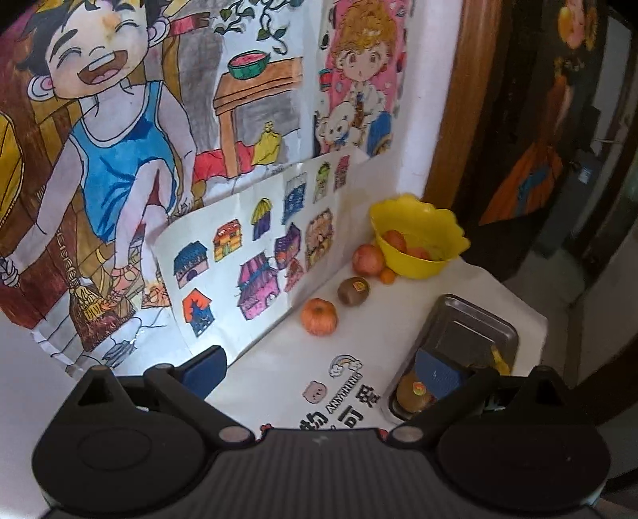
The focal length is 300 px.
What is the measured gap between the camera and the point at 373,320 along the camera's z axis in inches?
21.90

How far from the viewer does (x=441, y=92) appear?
1.593ft

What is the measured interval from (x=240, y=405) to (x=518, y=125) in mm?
989

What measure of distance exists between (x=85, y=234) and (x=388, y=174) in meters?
0.582

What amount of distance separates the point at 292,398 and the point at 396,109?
21.63 inches

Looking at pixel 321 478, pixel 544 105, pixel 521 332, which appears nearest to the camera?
pixel 321 478

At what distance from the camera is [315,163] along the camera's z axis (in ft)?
1.258

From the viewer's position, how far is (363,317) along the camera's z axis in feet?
1.832

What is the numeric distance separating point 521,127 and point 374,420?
0.891 meters

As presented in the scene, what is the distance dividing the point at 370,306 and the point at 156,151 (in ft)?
1.545

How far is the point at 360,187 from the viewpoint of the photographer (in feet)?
1.757

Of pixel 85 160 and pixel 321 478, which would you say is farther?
pixel 85 160

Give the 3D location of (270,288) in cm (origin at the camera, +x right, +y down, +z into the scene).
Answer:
(-7.7, 1.7, 44.8)

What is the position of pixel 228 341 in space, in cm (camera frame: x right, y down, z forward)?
(-13.8, 9.6, 42.0)

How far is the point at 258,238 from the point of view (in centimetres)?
36.8

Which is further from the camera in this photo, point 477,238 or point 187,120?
point 477,238

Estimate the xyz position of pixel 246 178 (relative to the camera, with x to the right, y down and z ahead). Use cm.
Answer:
(-8.1, -10.8, 30.2)

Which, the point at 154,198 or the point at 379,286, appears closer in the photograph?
the point at 154,198

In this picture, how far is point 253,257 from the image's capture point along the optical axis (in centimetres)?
38.3

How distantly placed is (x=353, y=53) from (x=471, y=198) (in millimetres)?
658

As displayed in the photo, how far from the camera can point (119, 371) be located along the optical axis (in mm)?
274

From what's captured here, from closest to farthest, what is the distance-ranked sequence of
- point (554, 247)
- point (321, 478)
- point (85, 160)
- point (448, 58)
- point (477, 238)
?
1. point (321, 478)
2. point (85, 160)
3. point (448, 58)
4. point (477, 238)
5. point (554, 247)

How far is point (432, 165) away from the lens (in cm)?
60.2
